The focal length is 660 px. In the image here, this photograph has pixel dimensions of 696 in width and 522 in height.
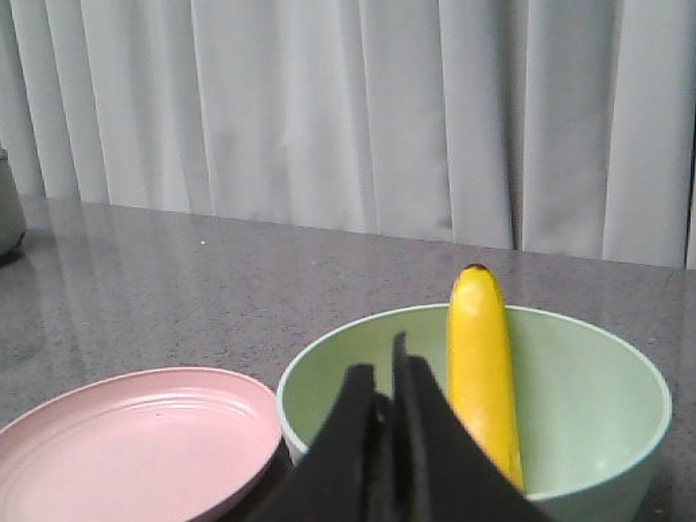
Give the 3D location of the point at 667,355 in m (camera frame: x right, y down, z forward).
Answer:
(0.272, 0.081, 0.561)

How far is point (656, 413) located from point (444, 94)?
0.580 metres

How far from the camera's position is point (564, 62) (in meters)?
0.745

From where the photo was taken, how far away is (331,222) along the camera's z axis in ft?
3.271

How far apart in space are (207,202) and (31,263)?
0.935ft

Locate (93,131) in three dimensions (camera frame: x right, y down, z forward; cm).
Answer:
(-46.5, -23.9, 123.5)

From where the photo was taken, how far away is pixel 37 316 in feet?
2.480

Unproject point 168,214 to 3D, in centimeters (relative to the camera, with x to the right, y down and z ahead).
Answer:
(-30.8, -8.1, 115.8)

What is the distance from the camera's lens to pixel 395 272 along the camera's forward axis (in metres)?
0.800

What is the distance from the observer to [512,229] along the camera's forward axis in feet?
2.787

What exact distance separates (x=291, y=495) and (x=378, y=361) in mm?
360

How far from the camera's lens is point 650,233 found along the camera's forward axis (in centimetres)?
75.6

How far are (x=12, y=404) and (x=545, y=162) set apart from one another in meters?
0.611

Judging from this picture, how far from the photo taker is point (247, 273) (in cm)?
83.4

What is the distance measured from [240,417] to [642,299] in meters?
0.425

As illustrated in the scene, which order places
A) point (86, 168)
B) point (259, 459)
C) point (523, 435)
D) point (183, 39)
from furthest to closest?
point (86, 168) > point (183, 39) > point (259, 459) > point (523, 435)

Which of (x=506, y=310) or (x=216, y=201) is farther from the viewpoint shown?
(x=216, y=201)

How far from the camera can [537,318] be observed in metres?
0.423

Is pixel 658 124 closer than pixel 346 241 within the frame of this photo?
Yes

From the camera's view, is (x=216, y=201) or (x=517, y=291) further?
(x=216, y=201)

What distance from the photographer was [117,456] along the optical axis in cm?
48.0

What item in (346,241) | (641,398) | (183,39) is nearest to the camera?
(641,398)

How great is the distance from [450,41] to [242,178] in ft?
1.376
